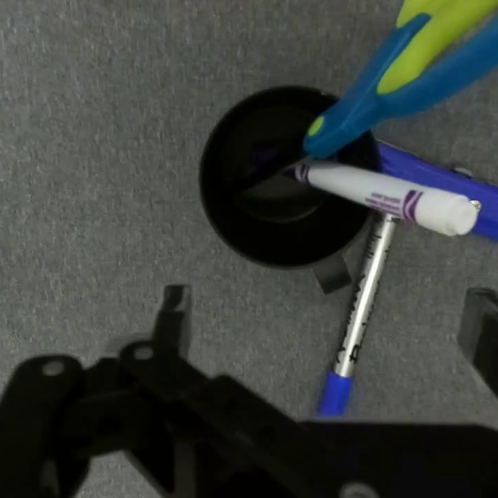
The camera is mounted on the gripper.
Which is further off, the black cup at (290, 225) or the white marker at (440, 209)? black cup
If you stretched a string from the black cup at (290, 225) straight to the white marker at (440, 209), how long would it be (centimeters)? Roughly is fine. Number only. 13
